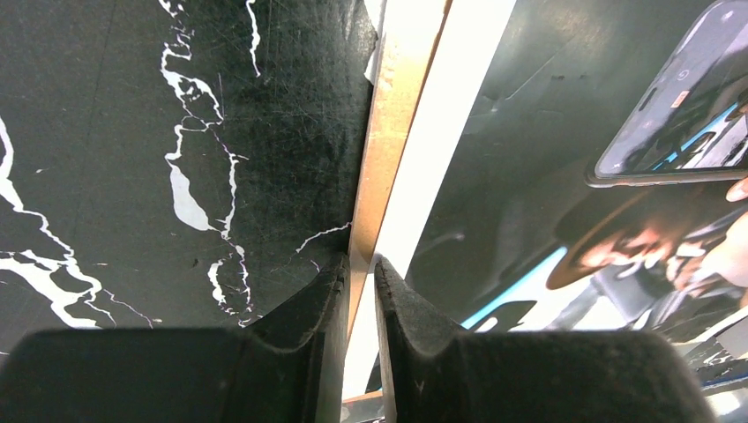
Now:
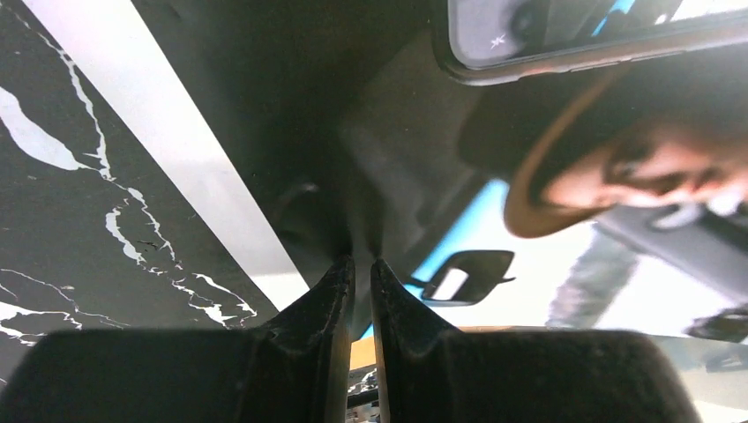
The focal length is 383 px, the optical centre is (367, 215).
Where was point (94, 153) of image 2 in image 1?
[223, 220]
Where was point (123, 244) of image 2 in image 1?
[214, 288]
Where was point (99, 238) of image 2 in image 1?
[198, 281]
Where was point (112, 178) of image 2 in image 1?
[228, 238]
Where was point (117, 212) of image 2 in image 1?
[221, 263]
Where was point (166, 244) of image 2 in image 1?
[246, 290]
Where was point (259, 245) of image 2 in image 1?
hidden
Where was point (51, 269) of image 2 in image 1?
[152, 304]
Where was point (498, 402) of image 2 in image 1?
on the gripper
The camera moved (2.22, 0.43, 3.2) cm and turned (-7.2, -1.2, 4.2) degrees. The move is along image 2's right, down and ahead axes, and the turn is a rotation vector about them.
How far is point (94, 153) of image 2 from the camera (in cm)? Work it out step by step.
Match in image 1: (223, 220)
Lens distortion: small
Corrected for the turn = (223, 220) rotated by (7.2, 1.2, -4.2) degrees = (230, 182)
Parallax in x = 230 − 94 = 136 px
Pixels from centre = 230 − 367 = -137 px
Depth = (focal length × move right − pixels from centre × move ahead) ÷ parallax = (383 × 2.22 − (-137) × 3.2) ÷ 136 = (850.26 − (-438.4)) ÷ 136 = 1288.66 ÷ 136 = 9.5 cm
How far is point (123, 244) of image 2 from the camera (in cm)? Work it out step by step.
Match in image 1: (214, 288)
Lens distortion: small
Corrected for the turn = (214, 288) rotated by (7.2, 1.2, -4.2) degrees = (230, 249)
Parallax in x = 230 − 123 = 107 px
Pixels from centre = 230 − 367 = -137 px
Depth = (focal length × move right − pixels from centre × move ahead) ÷ parallax = (383 × 2.22 − (-137) × 3.2) ÷ 107 = (850.26 − (-438.4)) ÷ 107 = 1288.66 ÷ 107 = 12.0 cm
